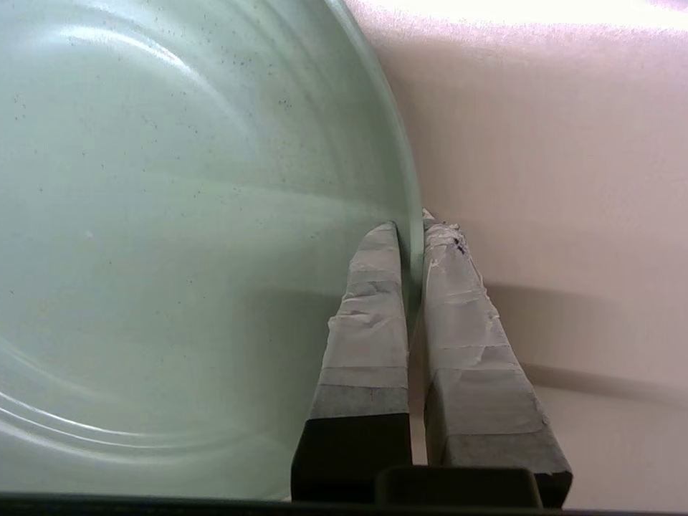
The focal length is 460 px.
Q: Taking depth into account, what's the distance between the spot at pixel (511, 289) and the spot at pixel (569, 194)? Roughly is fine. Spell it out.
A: three centimetres
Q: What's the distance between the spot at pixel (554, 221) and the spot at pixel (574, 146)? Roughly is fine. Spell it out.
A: two centimetres
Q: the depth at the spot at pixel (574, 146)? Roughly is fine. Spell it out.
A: eleven centimetres
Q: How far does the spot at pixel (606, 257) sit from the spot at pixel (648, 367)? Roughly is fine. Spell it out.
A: four centimetres
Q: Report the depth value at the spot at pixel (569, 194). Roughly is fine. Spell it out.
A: twelve centimetres
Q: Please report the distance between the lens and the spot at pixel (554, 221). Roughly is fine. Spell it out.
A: twelve centimetres
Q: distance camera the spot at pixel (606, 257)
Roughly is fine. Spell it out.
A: thirteen centimetres
